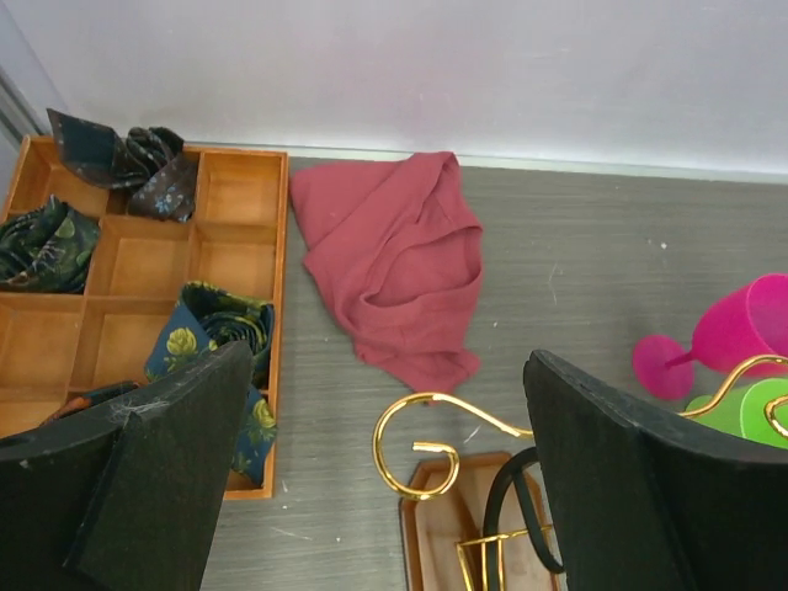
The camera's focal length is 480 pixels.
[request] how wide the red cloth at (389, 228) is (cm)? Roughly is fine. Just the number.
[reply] 18
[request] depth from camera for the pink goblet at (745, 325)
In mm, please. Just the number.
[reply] 392
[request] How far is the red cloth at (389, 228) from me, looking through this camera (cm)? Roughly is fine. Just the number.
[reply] 52
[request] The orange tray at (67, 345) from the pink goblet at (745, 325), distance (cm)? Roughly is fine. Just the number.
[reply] 60
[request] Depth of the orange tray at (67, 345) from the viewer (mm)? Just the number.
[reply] 453
